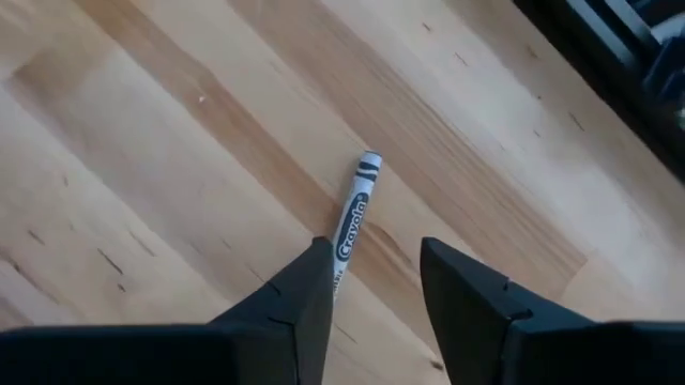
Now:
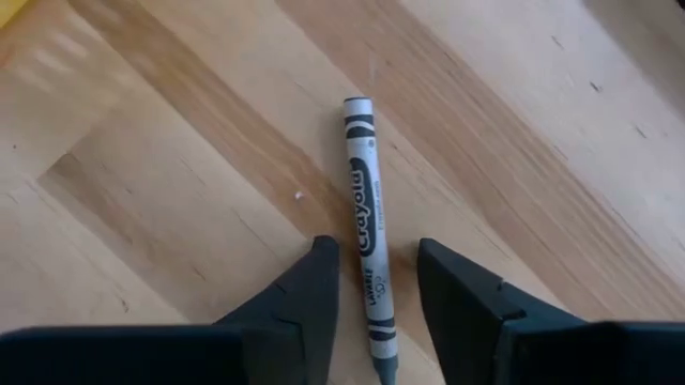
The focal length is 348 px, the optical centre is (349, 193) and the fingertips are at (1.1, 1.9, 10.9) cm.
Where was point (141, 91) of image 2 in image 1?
[86, 26]
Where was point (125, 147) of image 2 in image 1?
[72, 64]
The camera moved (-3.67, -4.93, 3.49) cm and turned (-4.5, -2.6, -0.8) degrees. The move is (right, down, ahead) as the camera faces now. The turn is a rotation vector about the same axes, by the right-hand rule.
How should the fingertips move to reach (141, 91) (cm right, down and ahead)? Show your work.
Match in image 1: (86, 26)
Lens distortion: small
Without the rotation = (86, 26) rotated by (4.5, 2.6, 0.8) degrees = (102, -6)
Shift in y = -6 - 91 = -97 px
Pixels from centre = -6 - 193 = -199 px
Depth = (focal length · move down - pixels from centre · move ahead) / shift = (348 · (-4.93) - (-199) · 3.49) / (-97) = (-1715.64 - (-694.51)) / (-97) = -1021.13 / (-97) = 10.5 cm
Right of the camera = (x - centre x) · depth / focal length = (141 - 349) · 10.5 / 348 = -6.3 cm
Down from the camera = (y - centre y) · depth / focal length = (91 - 193) · 10.5 / 348 = -3.1 cm
From the fingertips = (right, down, depth) - fingertips = (-6.3, -3.1, 10.5) - (1.1, 1.9, 10.9) = (-7.4, -5.0, -0.4) cm
Is that point where the fingertips would close? no
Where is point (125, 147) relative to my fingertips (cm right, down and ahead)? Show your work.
Match in image 1: (72, 64)
Lens distortion: small
Without the rotation = (72, 64) rotated by (4.5, 2.6, 0.8) degrees = (90, 33)
Shift in y = 33 - 147 = -114 px
Pixels from centre = 33 - 193 = -160 px
Depth = (focal length · move down - pixels from centre · move ahead) / shift = (348 · (-4.93) - (-160) · 3.49) / (-114) = (-1715.64 - (-558.4)) / (-114) = -1157.24 / (-114) = 10.2 cm
Right of the camera = (x - centre x) · depth / focal length = (125 - 349) · 10.2 / 348 = -6.6 cm
Down from the camera = (y - centre y) · depth / focal length = (147 - 193) · 10.2 / 348 = -1.3 cm
From the fingertips = (right, down, depth) - fingertips = (-6.6, -1.3, 10.2) - (1.1, 1.9, 10.9) = (-7.7, -3.2, -0.7) cm
Is that point where the fingertips would close? no
